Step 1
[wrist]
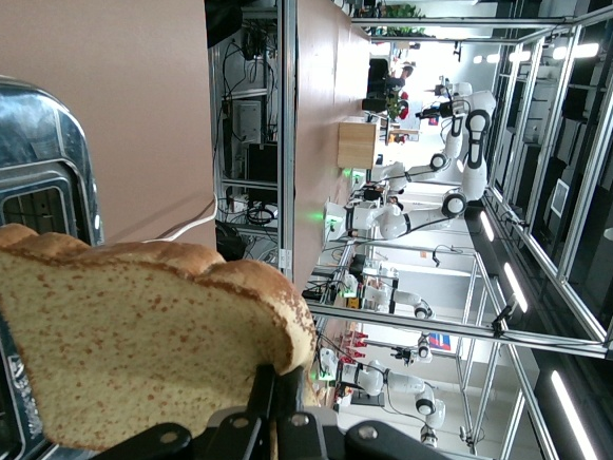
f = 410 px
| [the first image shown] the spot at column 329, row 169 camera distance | 206.7 cm |
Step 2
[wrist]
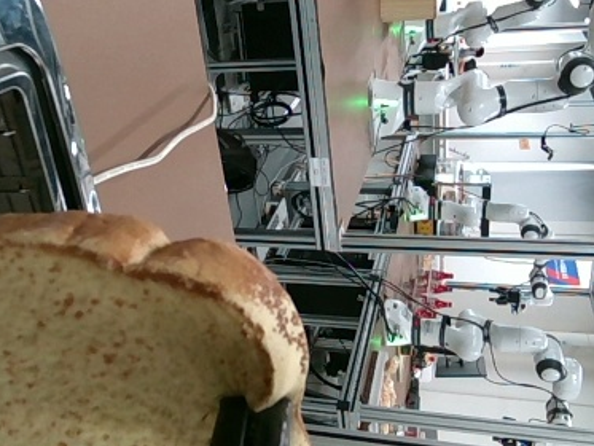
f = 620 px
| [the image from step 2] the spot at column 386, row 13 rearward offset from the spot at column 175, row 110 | 149.9 cm |
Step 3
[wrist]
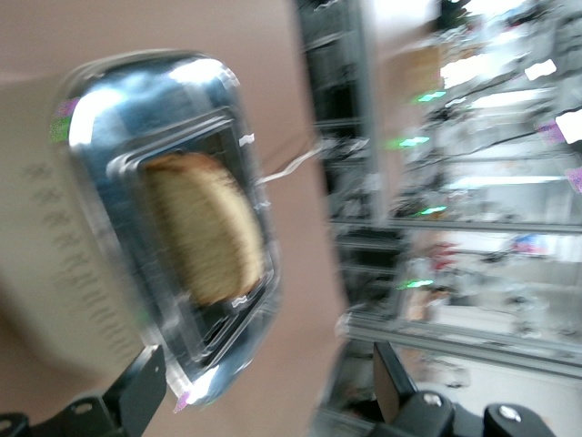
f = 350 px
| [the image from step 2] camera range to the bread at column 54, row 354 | 16.2 cm |
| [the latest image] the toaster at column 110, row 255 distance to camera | 18.7 cm |
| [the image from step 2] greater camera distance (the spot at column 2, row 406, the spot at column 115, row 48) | The spot at column 115, row 48 |
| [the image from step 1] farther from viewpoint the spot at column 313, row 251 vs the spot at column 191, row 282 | The spot at column 313, row 251 |
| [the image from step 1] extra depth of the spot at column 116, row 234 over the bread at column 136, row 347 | 39.0 cm |
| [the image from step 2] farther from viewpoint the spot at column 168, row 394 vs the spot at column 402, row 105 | The spot at column 402, row 105 |
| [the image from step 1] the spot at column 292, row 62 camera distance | 126.7 cm |
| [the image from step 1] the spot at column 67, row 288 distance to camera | 15.1 cm |
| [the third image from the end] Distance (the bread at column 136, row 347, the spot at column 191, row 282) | 3.8 cm |
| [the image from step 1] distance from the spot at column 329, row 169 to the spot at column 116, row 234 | 159.7 cm |
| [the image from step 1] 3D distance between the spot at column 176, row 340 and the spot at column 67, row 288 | 4.6 cm |
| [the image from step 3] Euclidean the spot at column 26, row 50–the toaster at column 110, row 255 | 23.7 cm |
